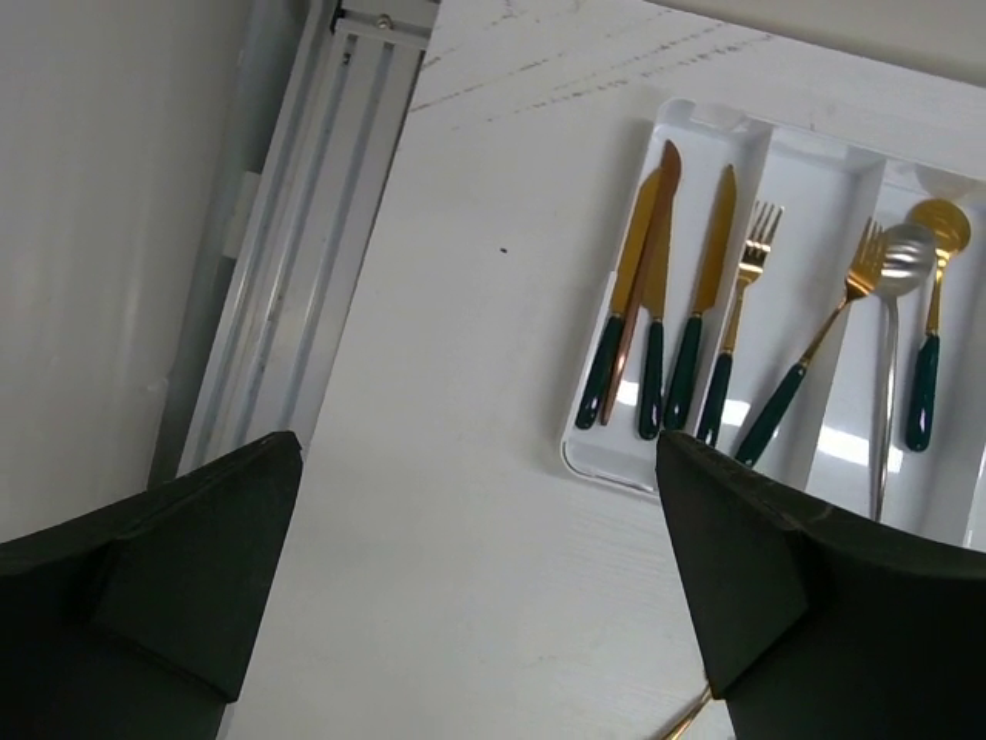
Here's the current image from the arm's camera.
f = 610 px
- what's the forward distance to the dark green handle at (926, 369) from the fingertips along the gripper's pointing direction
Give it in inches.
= 7.3
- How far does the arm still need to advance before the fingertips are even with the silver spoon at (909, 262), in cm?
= 23.8
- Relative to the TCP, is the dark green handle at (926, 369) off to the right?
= yes
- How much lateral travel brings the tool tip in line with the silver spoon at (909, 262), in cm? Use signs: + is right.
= +29.0
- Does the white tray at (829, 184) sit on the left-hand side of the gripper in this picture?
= no
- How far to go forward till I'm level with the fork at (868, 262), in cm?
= 23.4
